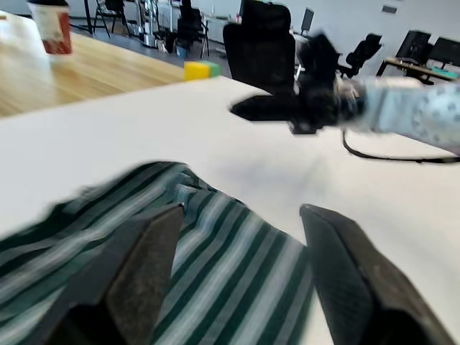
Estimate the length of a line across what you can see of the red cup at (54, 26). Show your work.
Real span: about 7.1 cm
Edge pixels: (37, 28), (69, 25)
Apparent span = sqrt((69 - 37)^2 + (28 - 25)^2) = 32 px
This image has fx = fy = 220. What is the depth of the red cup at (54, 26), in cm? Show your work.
Distance = focal length * real span / apparent span = 220 * 7.1 / 32 = 48.8 cm
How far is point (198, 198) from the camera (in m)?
0.236
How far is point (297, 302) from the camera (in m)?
0.171
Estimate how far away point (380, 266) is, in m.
0.058
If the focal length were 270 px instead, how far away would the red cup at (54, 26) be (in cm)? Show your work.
Distance = focal length * real span / apparent span = 270 * 7.1 / 32 = 59.9 cm
